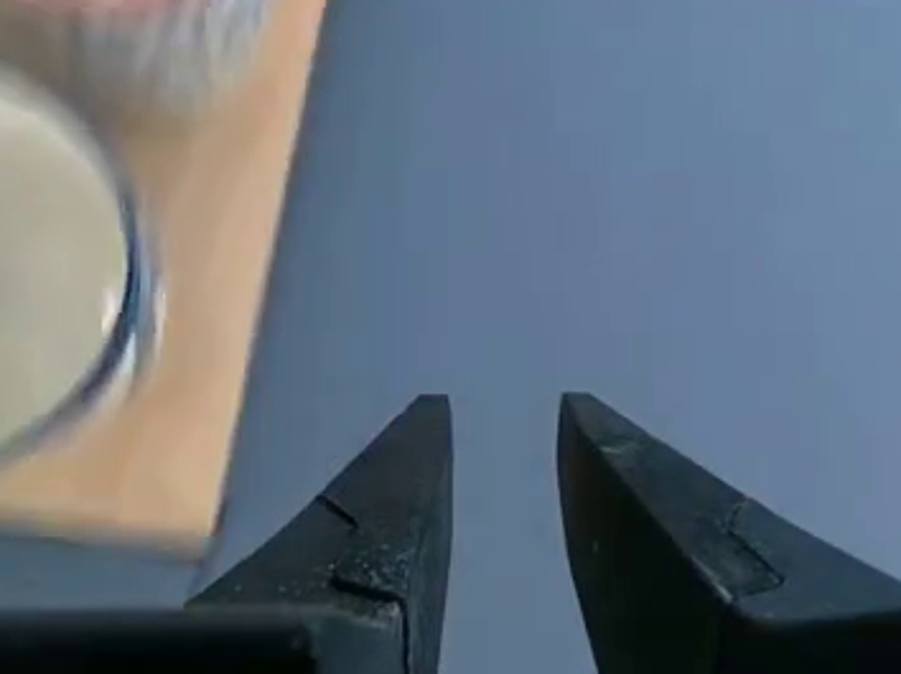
How far am I from the wooden board at <240, 329>, measured at the fingertips? Answer: around 184 mm
